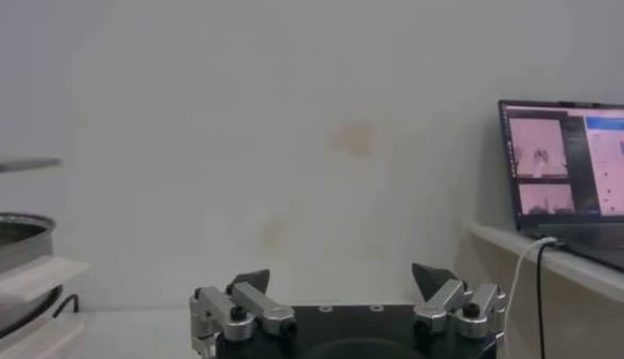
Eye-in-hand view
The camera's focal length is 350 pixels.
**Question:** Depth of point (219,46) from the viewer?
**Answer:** Roughly 62.5 cm.

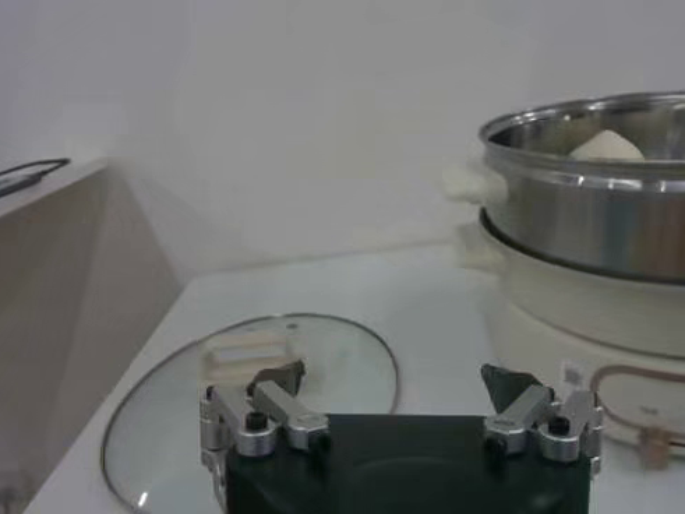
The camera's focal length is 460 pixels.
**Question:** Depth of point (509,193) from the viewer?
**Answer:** Roughly 32.3 cm.

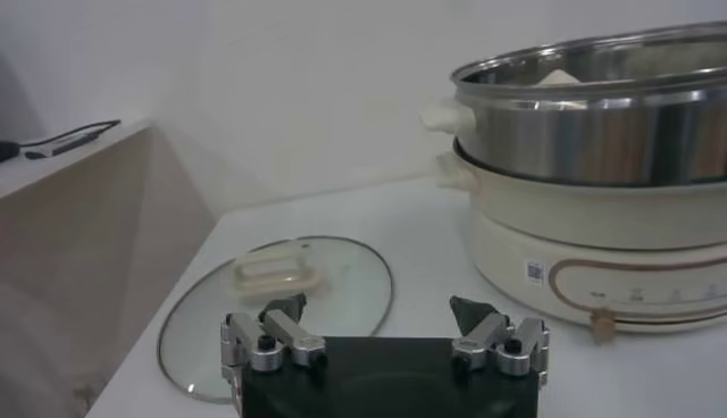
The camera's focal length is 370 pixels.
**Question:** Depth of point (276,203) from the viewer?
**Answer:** Roughly 73.4 cm.

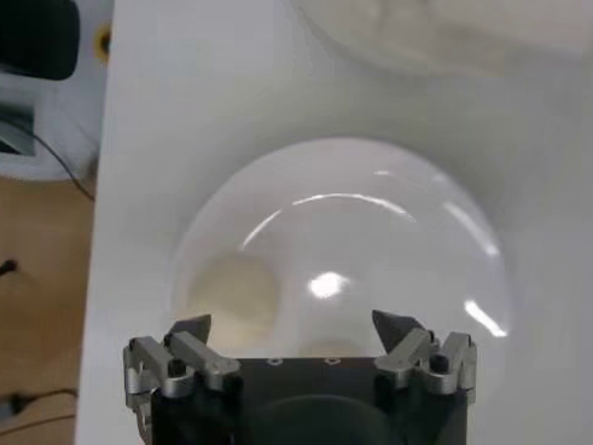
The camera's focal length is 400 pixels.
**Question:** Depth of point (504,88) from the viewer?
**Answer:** Roughly 38.2 cm.

